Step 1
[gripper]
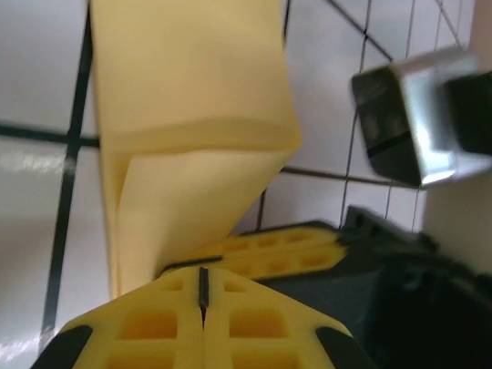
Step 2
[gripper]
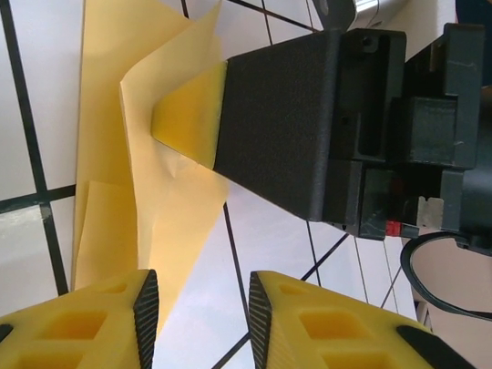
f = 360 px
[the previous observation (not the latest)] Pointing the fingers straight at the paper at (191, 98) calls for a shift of 0cm to the left and 3cm up.
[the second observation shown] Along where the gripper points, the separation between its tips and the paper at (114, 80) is 8cm.
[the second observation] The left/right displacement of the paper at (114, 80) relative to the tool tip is 4cm to the left.
